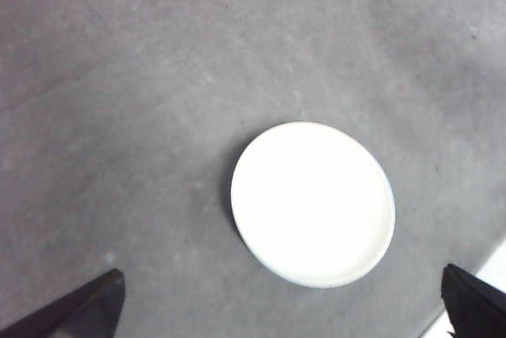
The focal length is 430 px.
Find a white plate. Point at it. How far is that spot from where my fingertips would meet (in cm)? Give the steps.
Where the fingertips would meet: pixel (288, 278), depth ~ 12.3 cm
White plate: pixel (314, 210), depth ~ 52.4 cm
Forward = object depth - fingertip depth = 52.4 - 12.3 = 40.1 cm
Right of the fingertips ~ 3.5 cm
Down from the fingertips ~ 1.3 cm
Distance = sqrt(forward**2 + right**2 + down**2) = sqrt(40.1**2 + 3.5**2 + 1.3**2) = 40.3 cm
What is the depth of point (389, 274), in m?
0.526
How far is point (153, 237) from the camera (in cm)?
47.8
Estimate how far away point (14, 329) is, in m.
0.089
